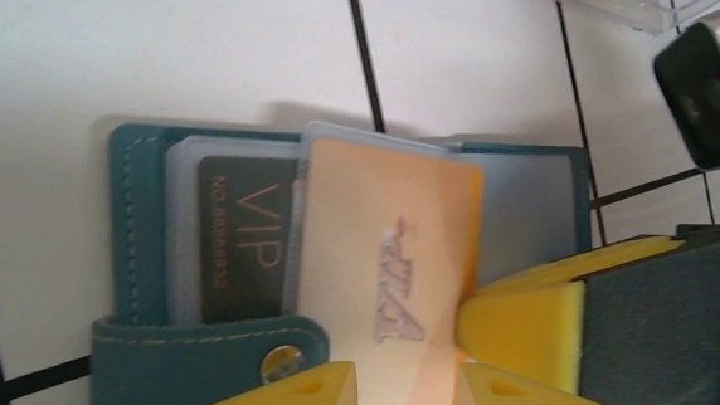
[request] Quick check: is the gripper on the right side of the card holder seen at column 139, row 227?
(A) No
(B) Yes
[reply] (B) Yes
[request] Which way — right or left — should the gripper move to back off from the black VIP card seen at column 246, row 239?
(A) left
(B) right
[reply] (B) right
[request] In camera terms, the target is the orange card seen at column 390, row 264: what left/right, up/down and forward/back move should the card holder seen at column 139, row 227 make to get there?
(A) right: 5.3 cm, down: 1.1 cm, forward: 2.7 cm
(B) left: 5.3 cm, down: 1.1 cm, forward: 2.7 cm
[reply] (A) right: 5.3 cm, down: 1.1 cm, forward: 2.7 cm
